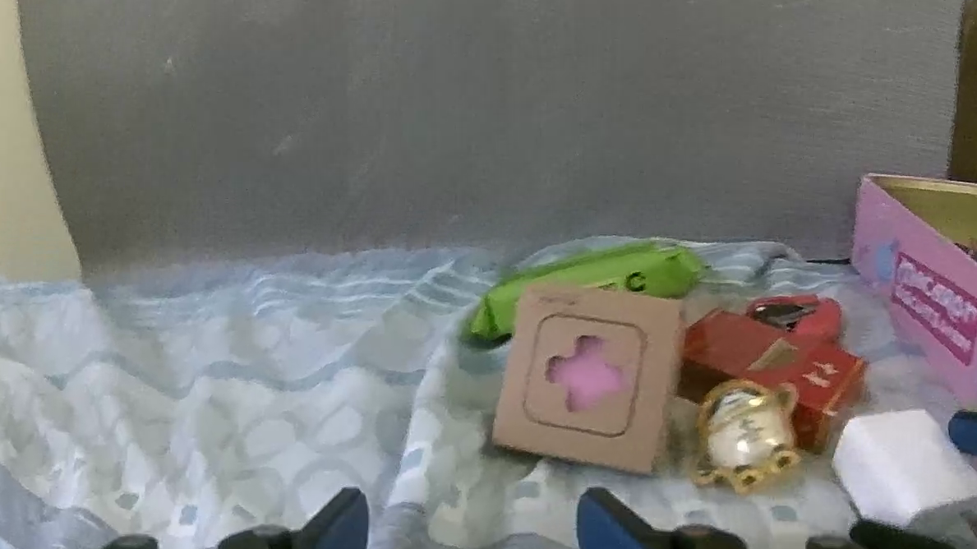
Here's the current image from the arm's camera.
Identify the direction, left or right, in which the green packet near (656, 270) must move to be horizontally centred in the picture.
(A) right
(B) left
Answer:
B
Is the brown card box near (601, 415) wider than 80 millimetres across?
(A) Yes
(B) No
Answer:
B
